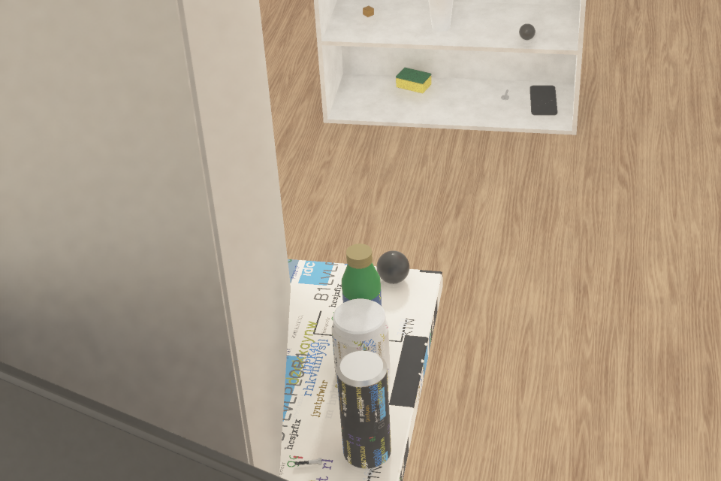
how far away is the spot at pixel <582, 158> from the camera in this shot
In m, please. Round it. 3.2
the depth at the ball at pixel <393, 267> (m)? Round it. 1.5
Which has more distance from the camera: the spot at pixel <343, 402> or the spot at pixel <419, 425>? spot at pixel <419, 425>
